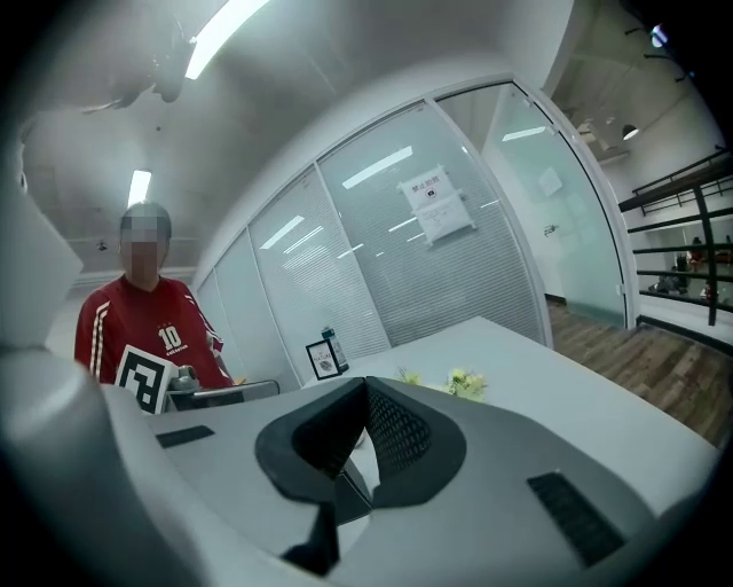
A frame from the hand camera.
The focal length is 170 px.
Measured from the camera, the spot at pixel [378, 137] is 3.7 ft away.
Measured from the camera, the spot at pixel [466, 212] is 3.2 ft away.
Measured from the camera, the spot at pixel [217, 267] is 7.1 ft away.
Measured from the camera, the spot at pixel [365, 185] is 4.0 ft away.
Measured from the camera, the spot at pixel [252, 297] is 6.0 ft away.
